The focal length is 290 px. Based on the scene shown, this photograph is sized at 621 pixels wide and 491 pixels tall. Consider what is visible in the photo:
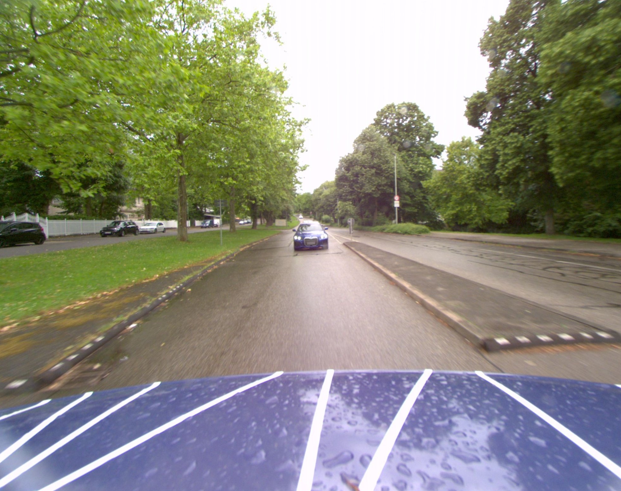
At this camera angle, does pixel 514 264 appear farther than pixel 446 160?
No

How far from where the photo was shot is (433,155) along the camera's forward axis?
39816 millimetres

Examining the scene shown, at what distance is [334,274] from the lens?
878cm

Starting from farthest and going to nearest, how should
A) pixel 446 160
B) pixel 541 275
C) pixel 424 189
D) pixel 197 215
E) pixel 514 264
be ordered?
pixel 197 215, pixel 424 189, pixel 446 160, pixel 514 264, pixel 541 275

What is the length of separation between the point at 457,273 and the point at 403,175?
29.7m

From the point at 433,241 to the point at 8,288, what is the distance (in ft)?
67.2

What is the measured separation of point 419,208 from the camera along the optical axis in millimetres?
42213

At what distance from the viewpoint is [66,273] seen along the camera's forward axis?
30.9 ft

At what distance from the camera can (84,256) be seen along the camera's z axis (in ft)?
41.7

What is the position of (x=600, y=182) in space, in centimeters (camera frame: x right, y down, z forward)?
(1248, -266, 1134)

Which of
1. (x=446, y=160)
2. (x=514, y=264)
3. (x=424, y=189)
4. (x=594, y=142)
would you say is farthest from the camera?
(x=424, y=189)

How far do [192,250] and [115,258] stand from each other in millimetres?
4157

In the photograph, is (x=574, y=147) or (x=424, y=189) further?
(x=424, y=189)

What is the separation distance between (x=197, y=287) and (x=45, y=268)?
568 cm

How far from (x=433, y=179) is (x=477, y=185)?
13228 millimetres

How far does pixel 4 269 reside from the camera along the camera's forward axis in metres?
9.79

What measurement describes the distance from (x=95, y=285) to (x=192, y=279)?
2.24m

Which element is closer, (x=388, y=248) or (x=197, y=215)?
(x=388, y=248)

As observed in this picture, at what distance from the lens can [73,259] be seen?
38.5 ft

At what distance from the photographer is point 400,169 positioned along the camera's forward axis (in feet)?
115

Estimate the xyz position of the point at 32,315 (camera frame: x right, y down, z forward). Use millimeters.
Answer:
(-4905, 1212, 5667)

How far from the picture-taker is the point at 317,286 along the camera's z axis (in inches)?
296

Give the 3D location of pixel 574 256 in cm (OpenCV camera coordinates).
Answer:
(1109, 46, 1138)
